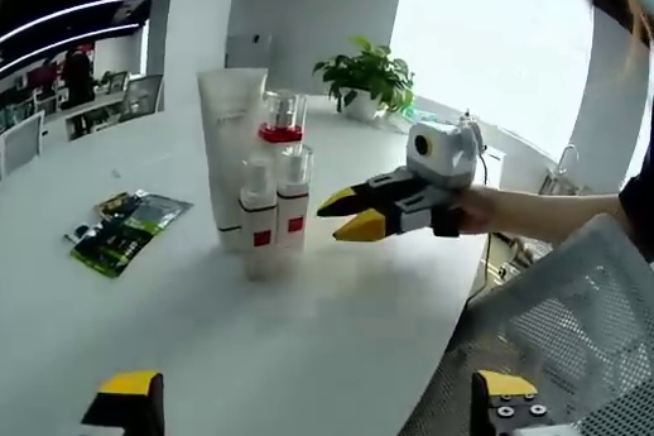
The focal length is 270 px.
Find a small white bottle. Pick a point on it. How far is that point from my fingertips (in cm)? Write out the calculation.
Where the fingertips would meet: at (315, 359), depth ≈ 12.4 cm
Small white bottle: at (258, 193), depth ≈ 19.9 cm
Ahead = object depth - fingertip depth = 19.9 - 12.4 = 7.5 cm
Right of the fingertips ≈ -4.6 cm
Down from the fingertips ≈ -9.9 cm
Straight-line distance = √(ahead² + right² + down²) = √(7.5² + (-4.6)² + (-9.9)²) = 13.2 cm
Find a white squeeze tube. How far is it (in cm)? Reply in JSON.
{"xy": [230, 91], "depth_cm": 17.7}
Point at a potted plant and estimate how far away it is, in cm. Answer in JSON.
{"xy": [370, 82], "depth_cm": 81.8}
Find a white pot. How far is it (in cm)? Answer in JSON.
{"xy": [361, 110], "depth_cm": 90.8}
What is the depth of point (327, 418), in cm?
16.6
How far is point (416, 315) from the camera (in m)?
0.253
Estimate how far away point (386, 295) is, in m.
0.269
